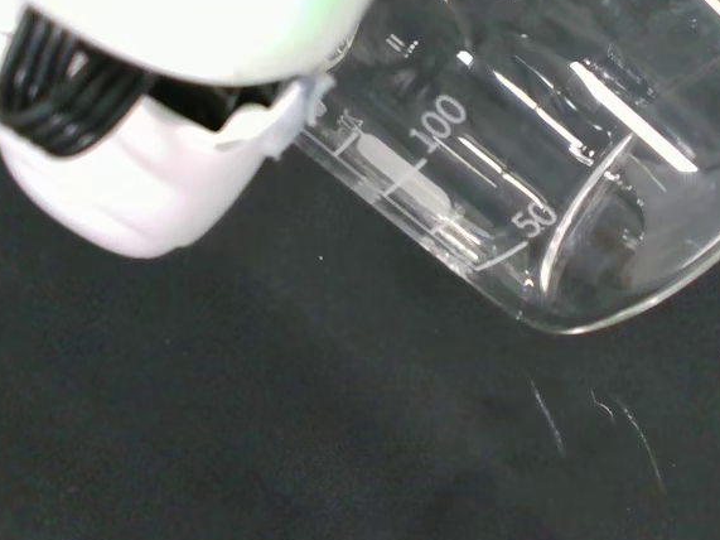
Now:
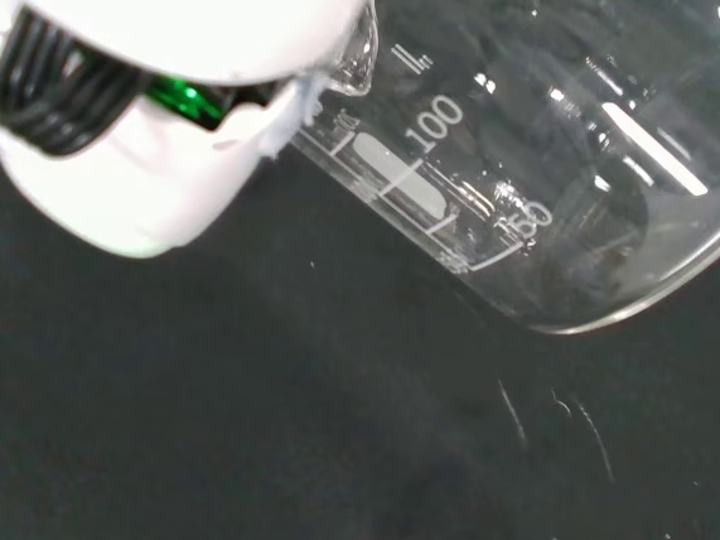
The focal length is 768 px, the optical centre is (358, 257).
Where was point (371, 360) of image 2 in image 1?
[386, 358]
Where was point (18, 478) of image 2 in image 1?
[2, 488]
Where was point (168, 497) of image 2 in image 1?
[165, 509]
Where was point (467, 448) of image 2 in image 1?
[496, 455]
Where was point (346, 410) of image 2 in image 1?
[360, 413]
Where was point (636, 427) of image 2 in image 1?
[688, 431]
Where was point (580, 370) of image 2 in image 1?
[622, 368]
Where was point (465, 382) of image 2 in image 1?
[493, 382]
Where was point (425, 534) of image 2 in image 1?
out of view
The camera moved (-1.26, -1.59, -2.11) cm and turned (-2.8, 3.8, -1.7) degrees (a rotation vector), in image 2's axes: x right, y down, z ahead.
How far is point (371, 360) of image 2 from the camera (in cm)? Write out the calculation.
In image 1: (386, 358)
Lens distortion: small
With the camera's turn undone = (386, 358) rotated by (2.8, -3.8, 1.7) degrees = (333, 320)
Shift in y = 320 − 360 = -40 px
Pixels from centre = 320 − 257 = 63 px
Depth = (focal length × move down − pixels from centre × move ahead) / shift = (768 × (-1.59) − 63 × (-2.11)) / (-40) = (-1221.12 − (-132.93)) / (-40) = -1088.19 / (-40) = 27.2 cm
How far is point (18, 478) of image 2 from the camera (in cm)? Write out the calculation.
In image 1: (2, 488)
Lens distortion: small
With the camera's turn undone = (2, 488) rotated by (2.8, -3.8, 1.7) degrees = (-63, 443)
Shift in x = -63 − 18 = -81 px
Pixels from centre = -63 − 358 = -421 px
Depth = (focal length × move right − pixels from centre × move ahead) / shift = (768 × (-1.26) − (-421) × (-2.11)) / (-81) = (-967.68 − 888.31) / (-81) = -1855.99 / (-81) = 22.9 cm
